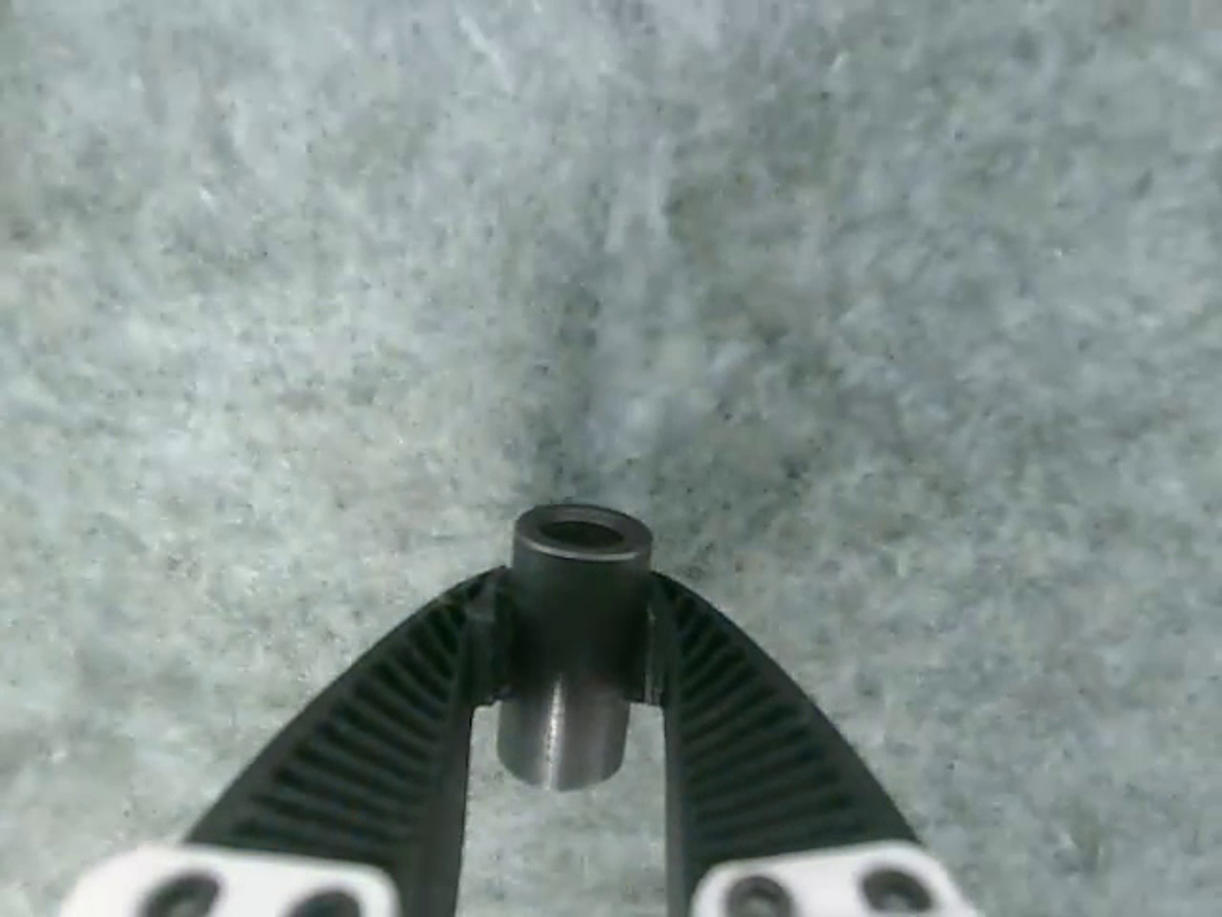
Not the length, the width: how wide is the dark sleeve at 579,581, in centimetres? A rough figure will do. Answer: ~2 centimetres.
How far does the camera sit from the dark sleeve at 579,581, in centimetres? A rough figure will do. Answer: ~11 centimetres.
